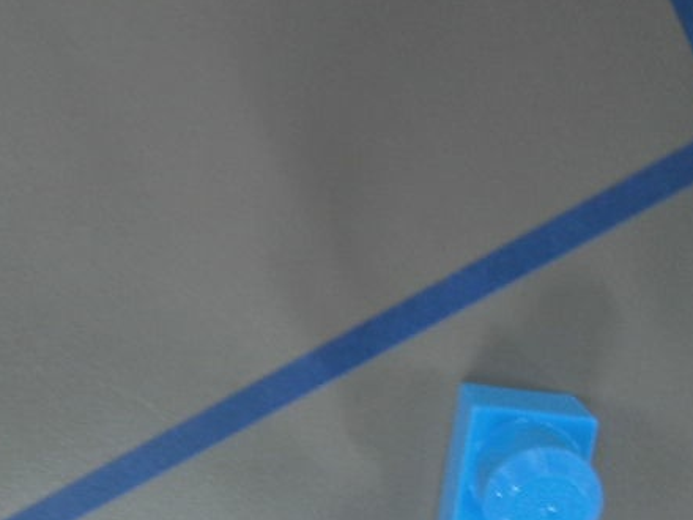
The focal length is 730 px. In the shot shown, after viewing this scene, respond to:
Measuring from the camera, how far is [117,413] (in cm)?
19.7

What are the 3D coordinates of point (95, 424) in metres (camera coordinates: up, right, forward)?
(-0.045, -0.069, 0.197)

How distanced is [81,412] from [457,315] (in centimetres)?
10.5

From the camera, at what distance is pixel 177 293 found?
7.54 inches

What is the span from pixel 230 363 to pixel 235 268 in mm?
26

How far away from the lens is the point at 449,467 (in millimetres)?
196

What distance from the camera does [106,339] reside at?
19.3 cm

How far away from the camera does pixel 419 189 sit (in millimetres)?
188

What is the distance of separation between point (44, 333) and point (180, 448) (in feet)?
0.16

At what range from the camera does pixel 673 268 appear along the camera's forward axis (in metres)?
0.19

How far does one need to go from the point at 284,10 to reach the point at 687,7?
0.10 metres

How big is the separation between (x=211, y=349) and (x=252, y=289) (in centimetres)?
2.0

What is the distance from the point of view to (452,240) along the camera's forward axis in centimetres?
19.0

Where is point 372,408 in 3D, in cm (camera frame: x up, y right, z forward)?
(-4.1, 0.7, 19.9)

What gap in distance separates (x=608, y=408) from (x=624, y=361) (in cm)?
1.4

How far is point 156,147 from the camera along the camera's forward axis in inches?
7.26

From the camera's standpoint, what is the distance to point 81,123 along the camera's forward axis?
7.21 inches

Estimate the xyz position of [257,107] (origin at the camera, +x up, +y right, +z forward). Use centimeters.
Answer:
(3.7, -2.2, 18.3)
